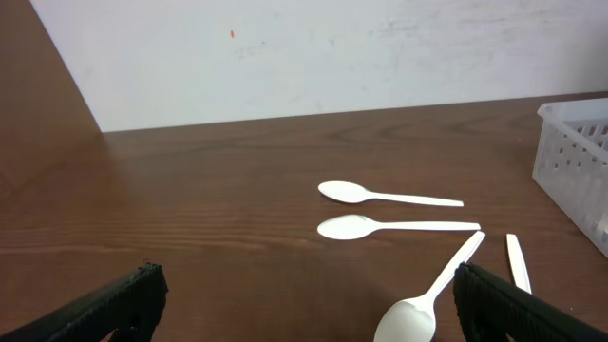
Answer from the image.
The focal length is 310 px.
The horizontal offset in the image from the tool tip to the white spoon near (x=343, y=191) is forty-six millimetres right.
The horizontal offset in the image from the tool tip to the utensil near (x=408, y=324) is eighty-one millimetres right.
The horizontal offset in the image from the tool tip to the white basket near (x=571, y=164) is two hundred fifty-eight millimetres right.
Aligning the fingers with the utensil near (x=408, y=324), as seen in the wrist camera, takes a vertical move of one hundred forty-one millimetres down.
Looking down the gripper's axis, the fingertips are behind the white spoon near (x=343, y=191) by two hundred sixty-four millimetres.
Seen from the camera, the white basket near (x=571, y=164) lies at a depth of two hundred ninety-six millimetres.
